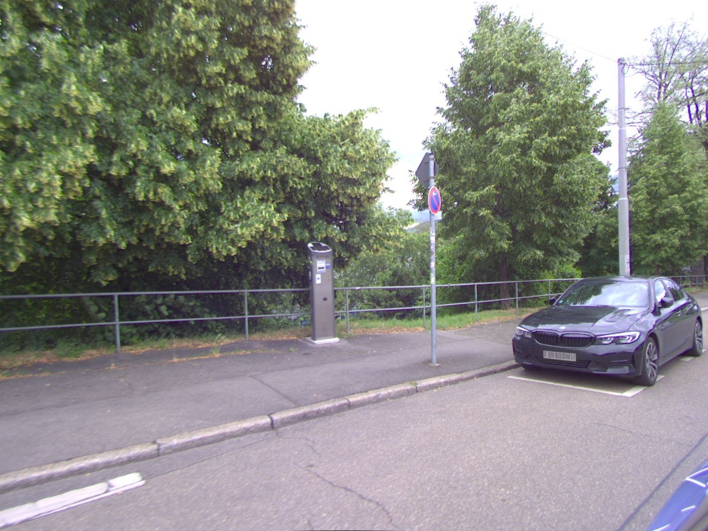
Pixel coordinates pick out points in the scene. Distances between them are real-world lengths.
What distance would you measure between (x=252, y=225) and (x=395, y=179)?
3.16 meters

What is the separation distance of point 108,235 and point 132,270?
2.46 meters

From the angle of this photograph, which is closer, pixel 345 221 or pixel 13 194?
pixel 13 194

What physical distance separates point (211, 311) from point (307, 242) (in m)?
2.54

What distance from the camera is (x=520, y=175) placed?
1128cm

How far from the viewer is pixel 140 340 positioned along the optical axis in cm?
747

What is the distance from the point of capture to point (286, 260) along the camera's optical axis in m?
7.96

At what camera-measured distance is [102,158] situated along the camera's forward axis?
254 inches

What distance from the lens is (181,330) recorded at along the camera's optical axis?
846 centimetres

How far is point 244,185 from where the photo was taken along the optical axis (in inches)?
302

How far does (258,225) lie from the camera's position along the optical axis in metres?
6.79

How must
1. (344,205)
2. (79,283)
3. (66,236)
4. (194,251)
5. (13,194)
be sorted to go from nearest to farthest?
(13,194) < (66,236) < (194,251) < (79,283) < (344,205)

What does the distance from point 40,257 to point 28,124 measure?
2236 millimetres

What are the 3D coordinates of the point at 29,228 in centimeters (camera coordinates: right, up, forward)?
(-414, 45, 553)

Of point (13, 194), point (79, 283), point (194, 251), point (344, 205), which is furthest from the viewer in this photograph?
point (344, 205)

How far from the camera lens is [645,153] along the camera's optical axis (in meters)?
23.4

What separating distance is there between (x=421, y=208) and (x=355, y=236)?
5.33 meters

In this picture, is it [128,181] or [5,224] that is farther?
[128,181]

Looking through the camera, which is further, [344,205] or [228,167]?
[344,205]

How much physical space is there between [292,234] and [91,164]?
3541 mm

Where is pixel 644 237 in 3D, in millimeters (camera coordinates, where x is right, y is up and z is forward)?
(14789, 1375, 22636)

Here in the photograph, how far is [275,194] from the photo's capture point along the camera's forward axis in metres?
7.67

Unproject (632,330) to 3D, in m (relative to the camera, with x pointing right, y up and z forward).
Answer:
(3.61, -0.81, 5.78)
